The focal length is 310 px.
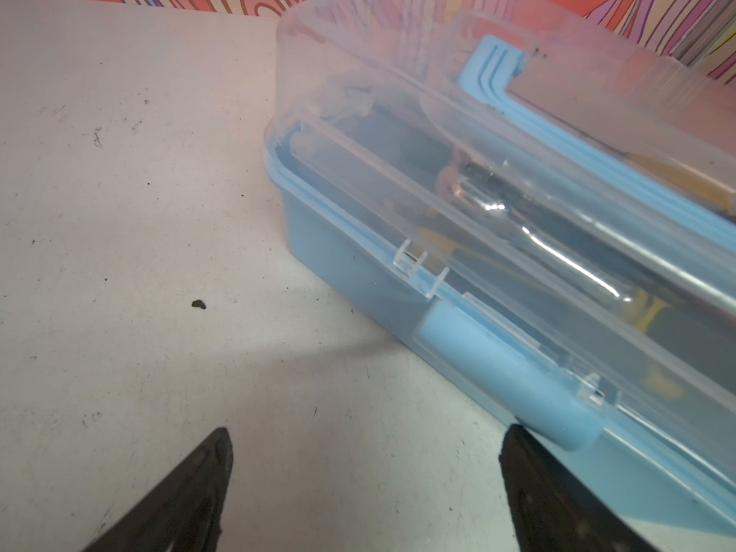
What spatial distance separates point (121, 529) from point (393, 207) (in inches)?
4.48

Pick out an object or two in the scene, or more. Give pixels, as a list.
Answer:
- box (335,258)

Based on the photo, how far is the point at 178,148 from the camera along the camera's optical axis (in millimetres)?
237

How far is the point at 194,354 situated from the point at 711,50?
2.891 ft

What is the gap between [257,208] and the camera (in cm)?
22.2

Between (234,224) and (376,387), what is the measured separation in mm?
138

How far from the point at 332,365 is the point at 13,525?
0.467 feet

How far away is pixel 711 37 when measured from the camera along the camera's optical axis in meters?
0.53

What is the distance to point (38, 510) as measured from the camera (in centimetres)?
12.8

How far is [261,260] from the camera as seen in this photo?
202 millimetres

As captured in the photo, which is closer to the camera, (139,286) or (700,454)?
(700,454)

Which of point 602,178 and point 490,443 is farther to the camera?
point 490,443

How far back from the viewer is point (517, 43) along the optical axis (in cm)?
13.2

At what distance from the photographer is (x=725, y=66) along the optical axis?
52.5 centimetres

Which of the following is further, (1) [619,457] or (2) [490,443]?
(2) [490,443]

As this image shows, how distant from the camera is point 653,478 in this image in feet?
0.37

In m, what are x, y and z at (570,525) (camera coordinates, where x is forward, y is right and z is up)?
(0.062, 0.040, -0.046)

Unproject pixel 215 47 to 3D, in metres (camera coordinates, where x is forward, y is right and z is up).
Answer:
(0.313, -0.158, 0.221)
